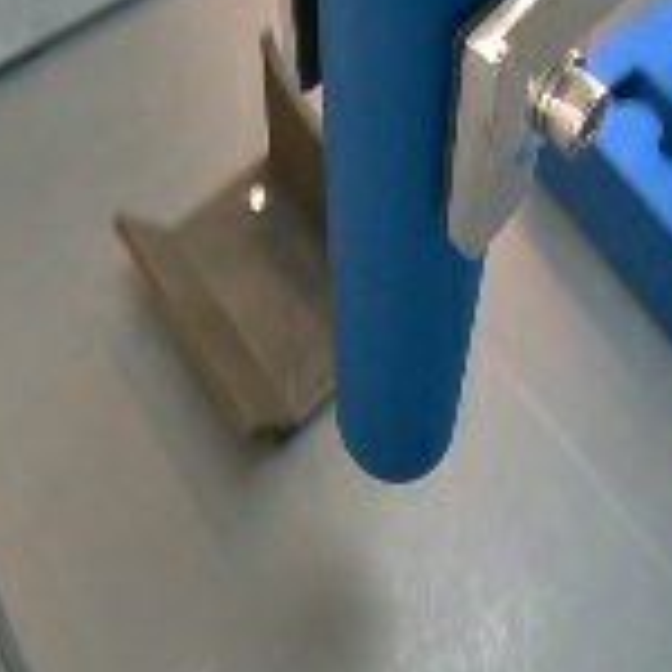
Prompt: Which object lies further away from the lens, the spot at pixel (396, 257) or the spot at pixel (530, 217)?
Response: spot at pixel (530, 217)

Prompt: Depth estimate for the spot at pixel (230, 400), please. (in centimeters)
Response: 32.6

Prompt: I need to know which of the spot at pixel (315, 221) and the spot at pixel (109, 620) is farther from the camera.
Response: spot at pixel (315, 221)

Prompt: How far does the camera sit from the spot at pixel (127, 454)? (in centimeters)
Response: 35.6

